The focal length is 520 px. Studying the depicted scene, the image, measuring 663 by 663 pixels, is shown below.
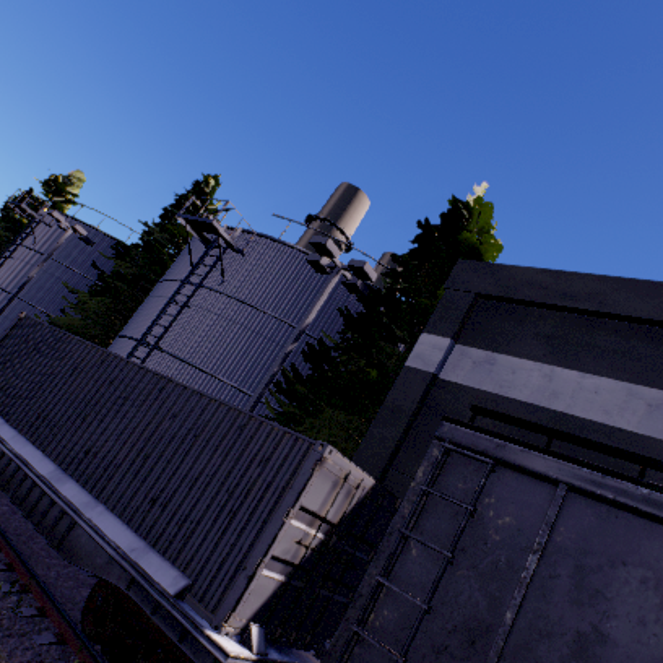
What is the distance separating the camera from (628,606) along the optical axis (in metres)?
3.92

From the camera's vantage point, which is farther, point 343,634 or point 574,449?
point 574,449

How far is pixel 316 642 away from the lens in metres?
7.67

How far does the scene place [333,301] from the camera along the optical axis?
20.8 metres

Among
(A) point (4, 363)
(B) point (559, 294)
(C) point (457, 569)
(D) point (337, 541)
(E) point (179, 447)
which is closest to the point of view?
(C) point (457, 569)

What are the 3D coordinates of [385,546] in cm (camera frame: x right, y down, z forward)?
(60, 232, 539)

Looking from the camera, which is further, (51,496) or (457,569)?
(51,496)

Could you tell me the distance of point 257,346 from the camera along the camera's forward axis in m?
20.2

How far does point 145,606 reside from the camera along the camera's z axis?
7.13 m

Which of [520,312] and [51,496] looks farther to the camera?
[520,312]

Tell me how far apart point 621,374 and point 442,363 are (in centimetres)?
410

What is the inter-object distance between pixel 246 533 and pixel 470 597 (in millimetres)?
3439

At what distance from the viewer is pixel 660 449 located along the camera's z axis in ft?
29.3

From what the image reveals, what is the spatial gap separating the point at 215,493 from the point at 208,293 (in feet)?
49.6

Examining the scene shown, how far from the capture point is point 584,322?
446 inches

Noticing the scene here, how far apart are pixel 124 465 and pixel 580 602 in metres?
7.75

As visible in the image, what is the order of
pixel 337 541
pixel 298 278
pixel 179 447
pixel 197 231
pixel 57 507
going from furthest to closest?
pixel 197 231
pixel 298 278
pixel 57 507
pixel 179 447
pixel 337 541

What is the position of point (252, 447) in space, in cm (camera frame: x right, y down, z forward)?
(-115, 177, 793)

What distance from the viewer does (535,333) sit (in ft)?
38.9

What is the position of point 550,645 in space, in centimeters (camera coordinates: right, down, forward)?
(188, 270, 407)

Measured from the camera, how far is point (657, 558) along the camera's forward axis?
13.1 feet

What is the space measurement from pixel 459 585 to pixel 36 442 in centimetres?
981

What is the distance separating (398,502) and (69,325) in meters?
25.4
